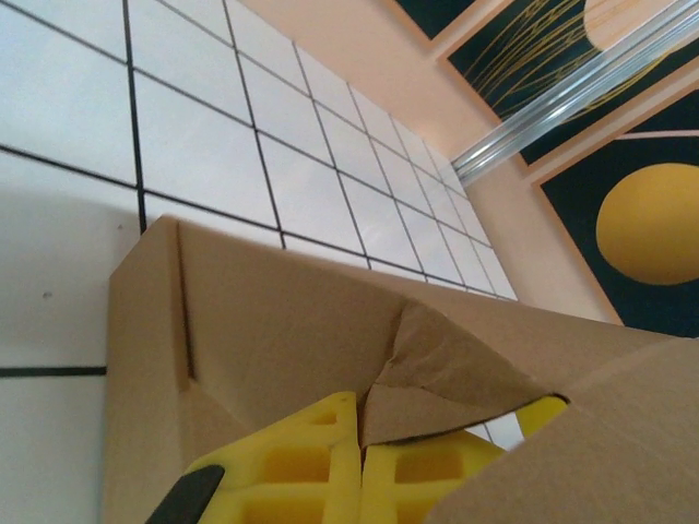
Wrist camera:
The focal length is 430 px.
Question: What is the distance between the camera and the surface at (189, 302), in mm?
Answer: Looks like 164 millimeters.

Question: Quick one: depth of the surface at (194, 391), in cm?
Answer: Depth: 15 centimeters.

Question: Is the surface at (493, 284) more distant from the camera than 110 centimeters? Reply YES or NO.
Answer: NO

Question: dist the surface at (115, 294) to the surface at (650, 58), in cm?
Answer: I get 80 centimeters.

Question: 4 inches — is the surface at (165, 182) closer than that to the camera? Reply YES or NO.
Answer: NO

